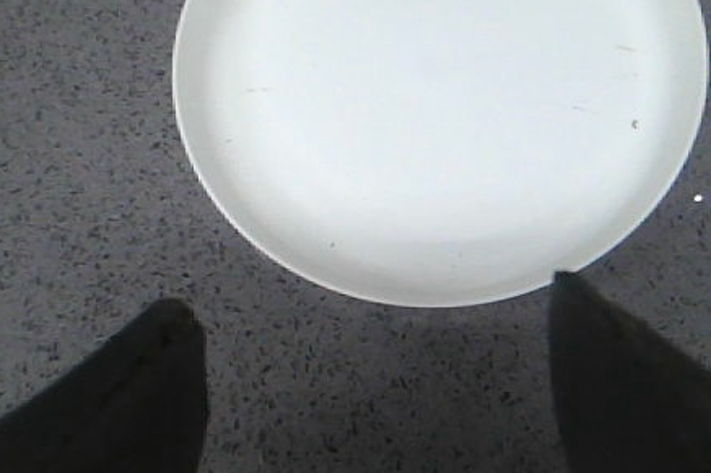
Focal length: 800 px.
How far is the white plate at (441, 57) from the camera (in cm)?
27.7
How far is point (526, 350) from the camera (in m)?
0.258
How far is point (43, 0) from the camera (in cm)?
32.6
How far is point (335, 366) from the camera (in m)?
0.262
